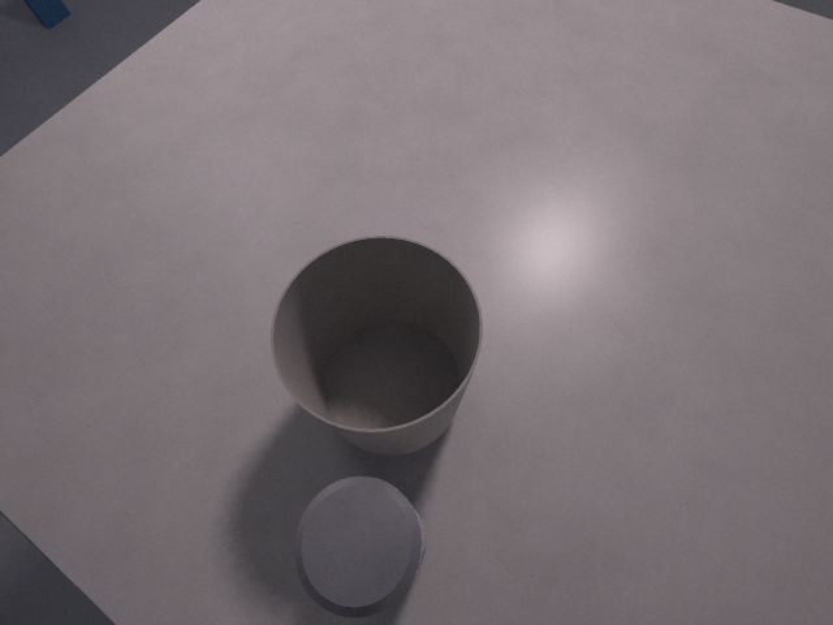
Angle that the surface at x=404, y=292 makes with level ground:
87 deg
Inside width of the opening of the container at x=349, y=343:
11.0cm
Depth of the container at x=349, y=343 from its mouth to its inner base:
10.6cm
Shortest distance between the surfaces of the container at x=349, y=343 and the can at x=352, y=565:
2.2cm
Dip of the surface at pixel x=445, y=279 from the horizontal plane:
87 deg
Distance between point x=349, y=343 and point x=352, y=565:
19.4cm
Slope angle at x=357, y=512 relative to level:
0 deg
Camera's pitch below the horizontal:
65 deg
